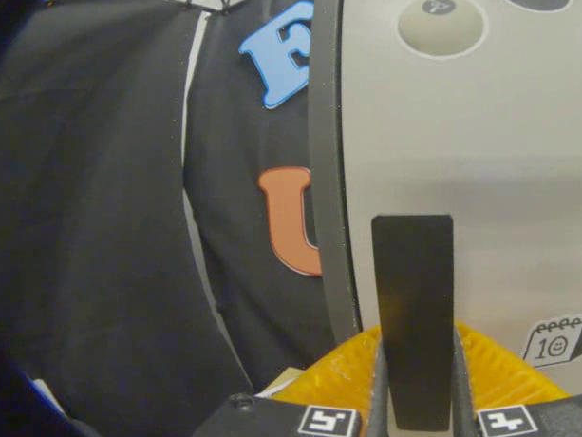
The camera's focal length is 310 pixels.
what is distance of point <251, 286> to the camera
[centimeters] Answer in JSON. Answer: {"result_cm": 84.6}
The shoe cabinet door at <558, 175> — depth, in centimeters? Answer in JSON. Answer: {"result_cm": 9.4}
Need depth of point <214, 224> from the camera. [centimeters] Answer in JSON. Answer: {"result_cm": 88.7}
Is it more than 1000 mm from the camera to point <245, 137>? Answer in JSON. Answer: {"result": false}
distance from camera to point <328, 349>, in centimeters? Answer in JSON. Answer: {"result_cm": 74.0}
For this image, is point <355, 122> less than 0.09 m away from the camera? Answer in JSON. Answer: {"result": false}
